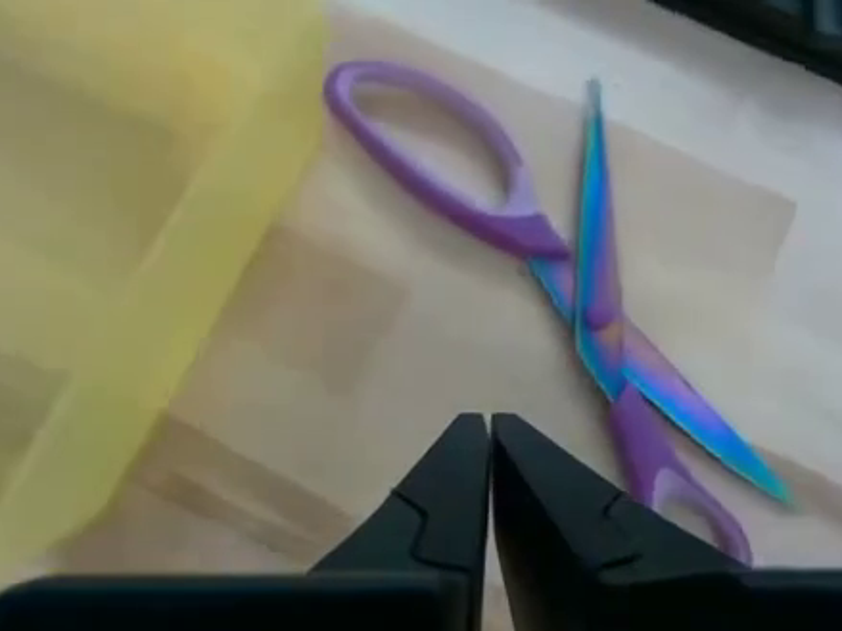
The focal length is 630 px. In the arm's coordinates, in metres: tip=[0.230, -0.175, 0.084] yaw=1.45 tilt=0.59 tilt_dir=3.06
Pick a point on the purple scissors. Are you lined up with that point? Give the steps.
Purple scissors: pixel (591, 288)
Spot straight below the gripper: (483, 465)
Gap right in the picture ≈ 0.038 m
Gap up in the picture ≈ 0.059 m
Picture right, in the arm's axes = (cos(yaw), sin(yaw)) = (cos(1.45), sin(1.45)) = (0.121, 0.993)
Picture up, in the arm's axes = (-sin(yaw), cos(yaw)) = (-0.993, 0.121)
Move = gap right × picture right + gap up × picture up = 0.038 × (0.121, 0.993) + 0.059 × (-0.993, 0.121) = (-0.054, 0.045) m
Goal = tip + move = (0.230, -0.175) + (-0.054, 0.045) = (0.176, -0.130) m
Length of the move = √((-0.054)² + 0.045²) = 0.070 m
Lined up (within 0.02 m)? 0.070 ≥ 0.02, so no
